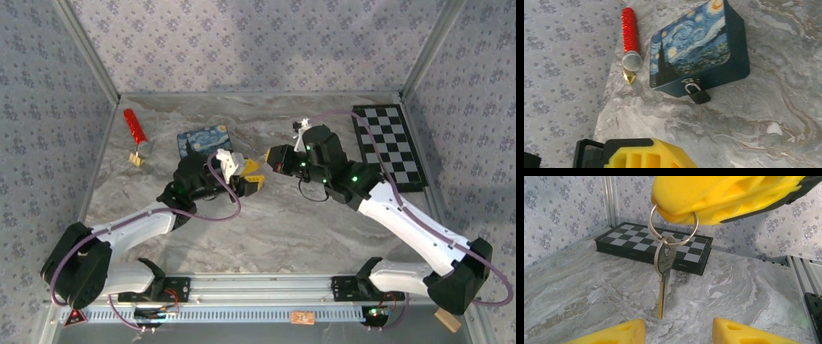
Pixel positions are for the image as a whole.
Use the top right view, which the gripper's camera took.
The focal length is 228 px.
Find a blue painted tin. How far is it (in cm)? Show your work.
Location: (697, 43)
Edge pixels: (649, 61), (745, 32)
Span in pixels = √((745 − 649)² + (61 − 32)²) = 100 px
Physical span ≈ 18.5 cm
Depth = focal length × physical span ÷ span in pixels = 228 × 18.5 ÷ 100 = 42.2 cm
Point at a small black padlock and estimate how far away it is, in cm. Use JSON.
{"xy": [699, 96], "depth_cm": 41.9}
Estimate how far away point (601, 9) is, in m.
0.764
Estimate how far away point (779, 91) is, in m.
0.337
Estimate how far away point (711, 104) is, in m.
0.419
